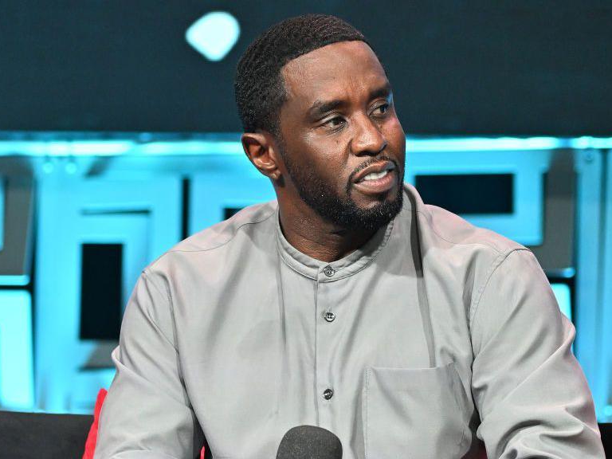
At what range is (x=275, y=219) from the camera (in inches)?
159

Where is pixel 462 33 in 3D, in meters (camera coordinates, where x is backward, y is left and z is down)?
(-5.84, -0.52, -0.65)

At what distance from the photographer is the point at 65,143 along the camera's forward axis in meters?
6.06

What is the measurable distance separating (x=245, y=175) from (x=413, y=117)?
66 cm

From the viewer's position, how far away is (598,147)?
234 inches

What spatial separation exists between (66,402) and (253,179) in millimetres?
1048

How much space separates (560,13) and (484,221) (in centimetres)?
77

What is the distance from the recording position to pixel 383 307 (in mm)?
3638

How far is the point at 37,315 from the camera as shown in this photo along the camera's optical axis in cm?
622

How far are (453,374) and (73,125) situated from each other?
2.76 metres

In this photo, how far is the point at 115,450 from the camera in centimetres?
349

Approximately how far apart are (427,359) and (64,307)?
2.93 m

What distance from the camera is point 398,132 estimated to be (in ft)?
11.6

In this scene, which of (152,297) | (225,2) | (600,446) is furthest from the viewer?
(225,2)

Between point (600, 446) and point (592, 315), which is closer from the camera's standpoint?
point (600, 446)

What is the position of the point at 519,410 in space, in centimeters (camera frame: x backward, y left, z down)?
(-315, -38, 32)

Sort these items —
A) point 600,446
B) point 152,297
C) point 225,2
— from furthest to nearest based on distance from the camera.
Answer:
point 225,2 → point 152,297 → point 600,446

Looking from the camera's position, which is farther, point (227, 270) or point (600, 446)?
point (227, 270)

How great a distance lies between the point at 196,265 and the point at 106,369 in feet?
8.27

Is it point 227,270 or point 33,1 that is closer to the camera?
point 227,270

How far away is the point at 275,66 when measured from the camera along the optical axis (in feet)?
12.0

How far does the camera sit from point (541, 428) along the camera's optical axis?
310 centimetres

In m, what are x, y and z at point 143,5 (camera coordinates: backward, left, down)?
(-5.94, 0.55, -0.75)
